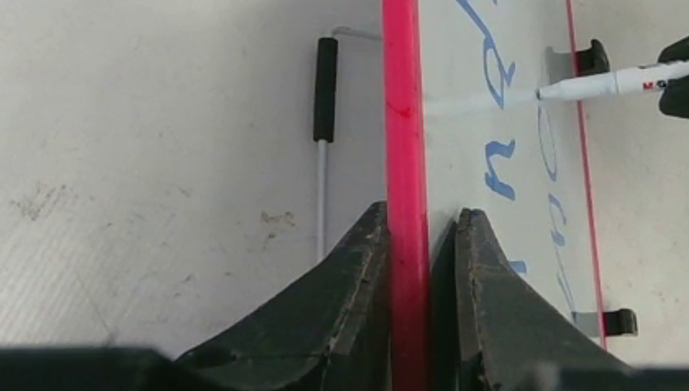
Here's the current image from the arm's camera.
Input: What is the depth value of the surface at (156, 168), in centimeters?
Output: 32.7cm from the camera.
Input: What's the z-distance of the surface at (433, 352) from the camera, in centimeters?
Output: It's 11.7cm away.
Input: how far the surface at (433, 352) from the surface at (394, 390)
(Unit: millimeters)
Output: I get 9mm.
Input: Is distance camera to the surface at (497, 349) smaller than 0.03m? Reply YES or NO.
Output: NO
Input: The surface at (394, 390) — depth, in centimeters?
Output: About 11.4cm.
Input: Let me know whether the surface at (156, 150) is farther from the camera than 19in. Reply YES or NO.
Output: NO
